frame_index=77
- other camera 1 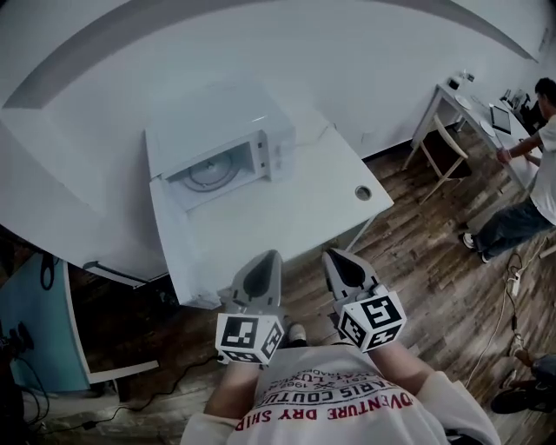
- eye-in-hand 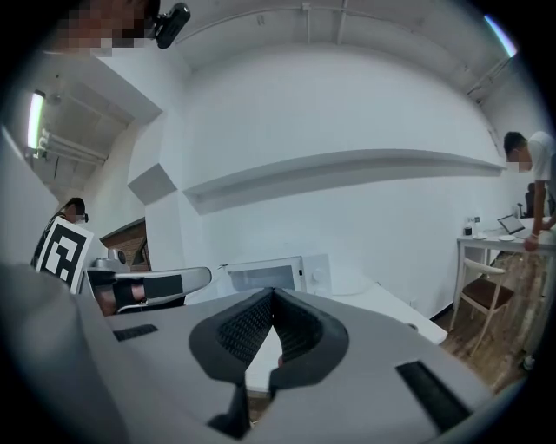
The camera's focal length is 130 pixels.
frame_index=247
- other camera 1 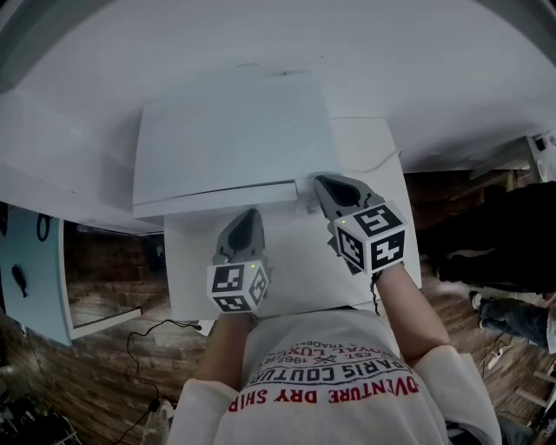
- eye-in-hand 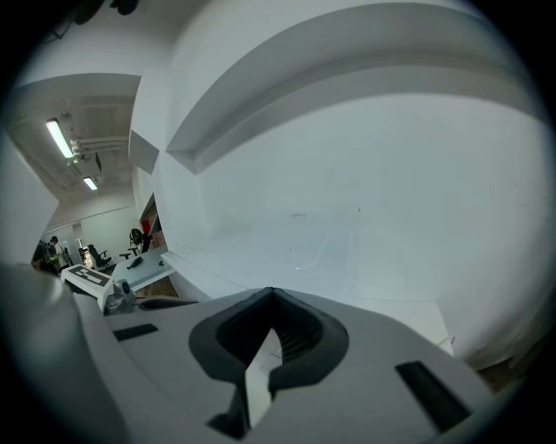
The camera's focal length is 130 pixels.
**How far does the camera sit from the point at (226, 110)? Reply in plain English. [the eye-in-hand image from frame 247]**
389 millimeters.

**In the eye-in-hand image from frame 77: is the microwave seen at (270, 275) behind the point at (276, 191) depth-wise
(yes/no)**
No.

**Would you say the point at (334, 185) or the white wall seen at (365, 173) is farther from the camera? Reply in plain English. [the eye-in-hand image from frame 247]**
The more distant is the point at (334, 185).

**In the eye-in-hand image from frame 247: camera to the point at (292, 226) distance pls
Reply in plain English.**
The point at (292, 226) sits about 419 millimeters away.

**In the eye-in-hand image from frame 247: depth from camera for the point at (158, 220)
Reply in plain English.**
Close to 892 millimeters.

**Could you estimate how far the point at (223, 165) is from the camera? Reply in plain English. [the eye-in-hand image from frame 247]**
Looks like 522 millimeters.

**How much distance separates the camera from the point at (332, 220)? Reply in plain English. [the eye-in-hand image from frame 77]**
It's about 751 millimeters away.

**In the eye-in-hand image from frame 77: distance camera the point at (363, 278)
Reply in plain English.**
It's 655 millimeters away.

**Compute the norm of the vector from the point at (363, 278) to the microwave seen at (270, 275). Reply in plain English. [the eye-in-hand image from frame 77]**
About 554 millimeters apart.

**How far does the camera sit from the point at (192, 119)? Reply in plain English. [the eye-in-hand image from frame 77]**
735 millimeters or so.

